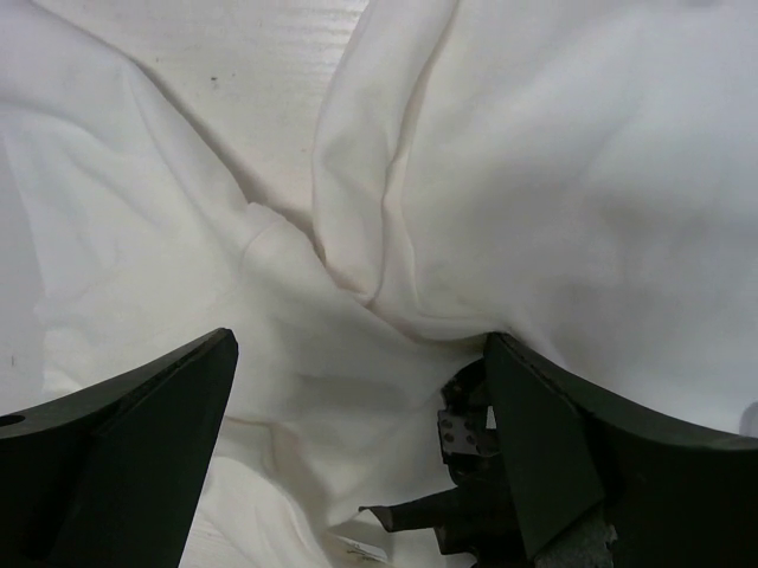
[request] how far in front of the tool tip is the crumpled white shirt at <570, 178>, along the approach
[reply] 1.6 inches
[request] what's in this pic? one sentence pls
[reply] A rumpled piece of white fabric lies on a pale surface, with dark gripper fingers reaching in from the bottom of the frame.
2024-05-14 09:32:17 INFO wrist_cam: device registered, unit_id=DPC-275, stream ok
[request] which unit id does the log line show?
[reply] DPC-275
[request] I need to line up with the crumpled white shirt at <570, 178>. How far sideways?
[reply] 2.7 inches right
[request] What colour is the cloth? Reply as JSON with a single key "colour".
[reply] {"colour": "white"}
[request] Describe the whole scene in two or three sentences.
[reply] The view looks down at wrinkled white cloth spread over most of a pale, shiny surface. Folds run across the middle, and a bit of the bare surface shows at the top. Two dark gripper fingers come in from the lower left and lower right, with some black hardware visible by the right one.
